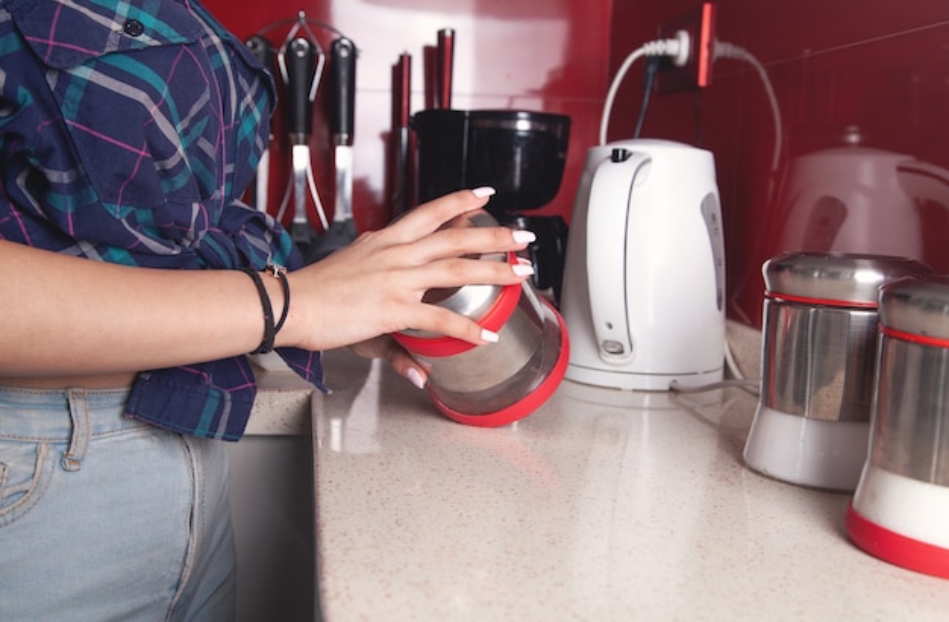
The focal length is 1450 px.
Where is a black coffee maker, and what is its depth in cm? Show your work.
Pixel: (502, 169)
Opposite edges: (437, 108), (566, 237)
Size in pixels = √((566 − 437)² + (237 − 108)²) = 182 px
Physical size ≈ 18.8 cm
Depth = focal length × physical size / size in pixels = 1450 × 18.8 / 182 = 149.8 cm
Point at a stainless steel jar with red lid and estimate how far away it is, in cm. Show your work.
Pixel: (820, 364)
Opposite edges: (799, 483), (839, 255)
Size in pixels = √((839 − 799)² + (483 − 255)²) = 231 px
Physical size ≈ 16.4 cm
Depth = focal length × physical size / size in pixels = 1450 × 16.4 / 231 = 102.9 cm
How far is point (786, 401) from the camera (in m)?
1.048
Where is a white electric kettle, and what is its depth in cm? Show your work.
Pixel: (646, 267)
Opposite edges: (643, 389), (649, 140)
Size in pixels = √((649 − 643)² + (389 − 140)²) = 249 px
Physical size ≈ 22.2 cm
Depth = focal length × physical size / size in pixels = 1450 × 22.2 / 249 = 129.3 cm
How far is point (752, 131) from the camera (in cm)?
139.7
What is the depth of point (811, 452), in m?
1.040
